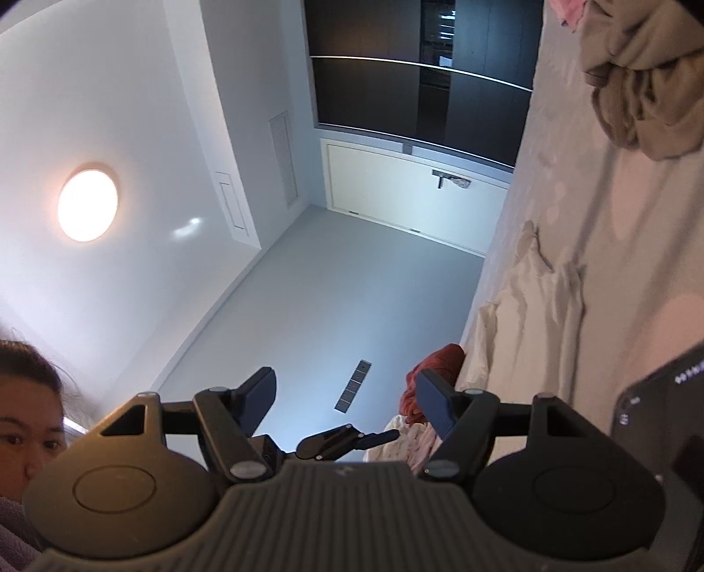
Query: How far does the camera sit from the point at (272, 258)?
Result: About 3.21 meters
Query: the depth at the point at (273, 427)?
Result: About 2.24 meters
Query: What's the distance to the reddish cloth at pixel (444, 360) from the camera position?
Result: About 0.96 meters
